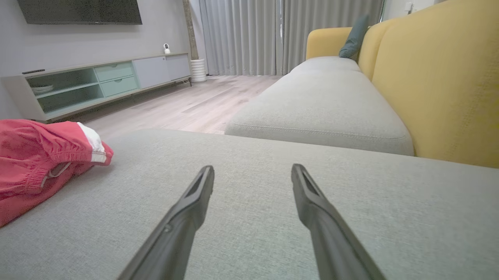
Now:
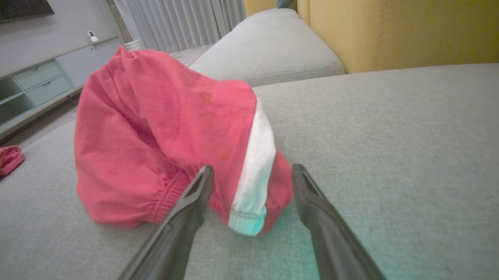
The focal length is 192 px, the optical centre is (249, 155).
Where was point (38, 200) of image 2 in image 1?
[108, 220]
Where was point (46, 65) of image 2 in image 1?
[123, 65]
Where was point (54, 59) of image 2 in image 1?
[131, 61]
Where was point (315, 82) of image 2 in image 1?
[395, 163]
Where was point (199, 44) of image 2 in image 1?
[254, 73]
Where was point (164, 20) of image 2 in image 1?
[229, 47]
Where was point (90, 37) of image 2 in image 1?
[164, 49]
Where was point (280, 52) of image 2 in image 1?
[347, 110]
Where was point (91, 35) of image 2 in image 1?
[166, 47]
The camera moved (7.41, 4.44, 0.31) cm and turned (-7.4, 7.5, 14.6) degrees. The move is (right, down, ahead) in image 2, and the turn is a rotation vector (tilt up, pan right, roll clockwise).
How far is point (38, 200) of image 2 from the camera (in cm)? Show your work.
Match in image 1: (108, 220)
Lens distortion: too large to triangulate
Depth ≈ 22.2 cm
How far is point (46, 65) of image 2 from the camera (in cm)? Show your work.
Match in image 1: (123, 65)
Lens distortion: too large to triangulate
Depth ≈ 171.6 cm
